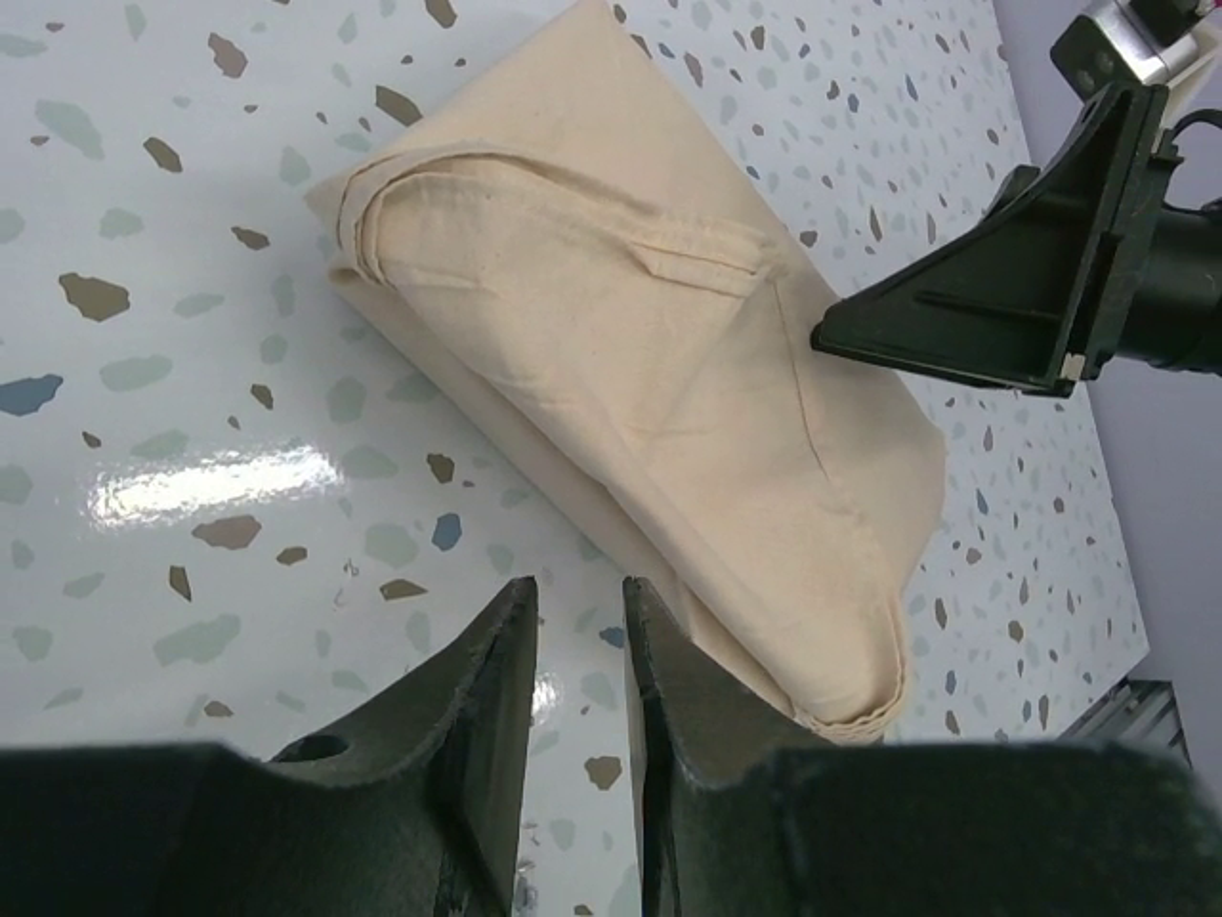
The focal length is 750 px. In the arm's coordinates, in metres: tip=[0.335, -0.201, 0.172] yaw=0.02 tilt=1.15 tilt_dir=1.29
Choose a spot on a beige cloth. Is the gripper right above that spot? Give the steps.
Beige cloth: at (558, 243)
Where the gripper would land: (356, 603)
Error right in the picture ≈ 0.027 m
Error up in the picture ≈ 0.111 m
Picture right, in the arm's axes = (cos(yaw), sin(yaw)) = (cos(0.02), sin(0.02)) = (1.000, 0.020)
Picture up, in the arm's axes = (-sin(yaw), cos(yaw)) = (-0.020, 1.000)
Move = error right * picture right + error up * picture up = 0.027 * (1.000, 0.020) + 0.111 * (-0.020, 1.000) = (0.025, 0.112) m
Target = tip + move = (0.335, -0.201) + (0.025, 0.112) = (0.360, -0.089) m
Length of the move = sqrt(0.025^2 + 0.112^2) = 0.115 m
Lined up (within 0.02 m)? 0.115 >= 0.02, so no
